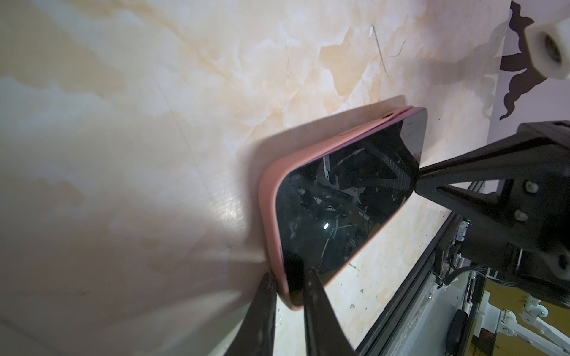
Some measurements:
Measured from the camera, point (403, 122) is 5in away.
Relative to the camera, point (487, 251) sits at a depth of 12in.
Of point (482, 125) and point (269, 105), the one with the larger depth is point (482, 125).
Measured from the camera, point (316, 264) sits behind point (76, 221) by 2in.
